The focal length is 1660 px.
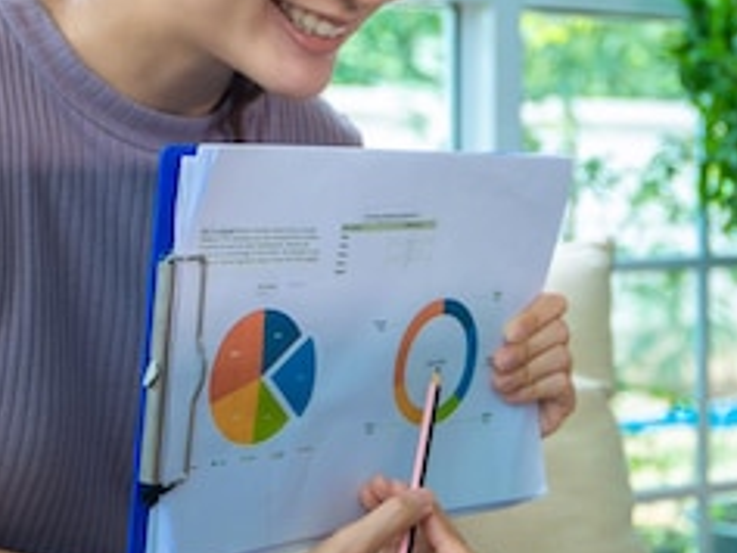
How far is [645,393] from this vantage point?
286cm

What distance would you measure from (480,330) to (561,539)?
67 cm

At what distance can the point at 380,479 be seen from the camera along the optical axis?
3.54ft

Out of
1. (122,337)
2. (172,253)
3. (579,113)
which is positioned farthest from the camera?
(579,113)

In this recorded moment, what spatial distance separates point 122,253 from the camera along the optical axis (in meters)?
1.27

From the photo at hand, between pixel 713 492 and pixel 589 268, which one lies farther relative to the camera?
pixel 713 492

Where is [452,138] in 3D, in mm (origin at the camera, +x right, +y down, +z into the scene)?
(135, -223, 2655)

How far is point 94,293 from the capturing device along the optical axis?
126 cm

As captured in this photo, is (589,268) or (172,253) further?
(589,268)

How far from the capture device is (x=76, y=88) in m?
1.25

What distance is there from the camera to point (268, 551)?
104 centimetres

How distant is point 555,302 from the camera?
117 cm

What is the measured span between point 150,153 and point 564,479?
69cm

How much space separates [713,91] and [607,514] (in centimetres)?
102

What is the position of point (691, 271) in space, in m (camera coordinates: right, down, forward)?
(0.58, -0.01, 2.93)

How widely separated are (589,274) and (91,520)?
2.46 feet

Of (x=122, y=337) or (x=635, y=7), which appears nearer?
(x=122, y=337)

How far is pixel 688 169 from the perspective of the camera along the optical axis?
2922 millimetres

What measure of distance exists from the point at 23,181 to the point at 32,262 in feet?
0.19

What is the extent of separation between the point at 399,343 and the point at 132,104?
1.13 ft

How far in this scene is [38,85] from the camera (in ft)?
4.05

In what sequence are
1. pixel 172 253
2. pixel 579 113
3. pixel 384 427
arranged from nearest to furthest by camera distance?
pixel 172 253
pixel 384 427
pixel 579 113

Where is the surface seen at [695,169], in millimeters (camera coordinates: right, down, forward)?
(578, -190, 2900)
